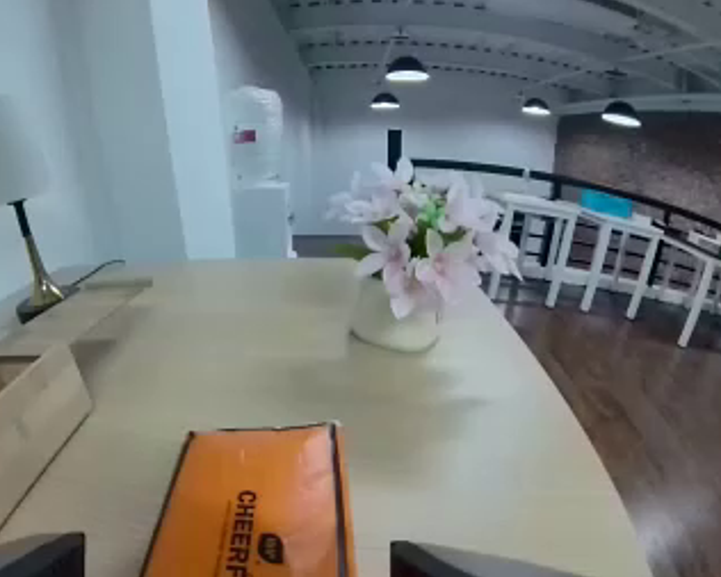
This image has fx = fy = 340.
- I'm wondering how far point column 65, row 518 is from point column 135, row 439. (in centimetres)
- 9.0 centimetres.
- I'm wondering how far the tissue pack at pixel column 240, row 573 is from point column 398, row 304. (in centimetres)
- 27.4 centimetres.
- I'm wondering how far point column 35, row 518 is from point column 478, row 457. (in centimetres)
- 33.7 centimetres.
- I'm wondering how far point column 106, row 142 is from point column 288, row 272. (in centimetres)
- 80.0 centimetres.
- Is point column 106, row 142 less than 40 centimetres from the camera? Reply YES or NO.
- NO.
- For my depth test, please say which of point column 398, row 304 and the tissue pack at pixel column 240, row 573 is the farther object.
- Point column 398, row 304.
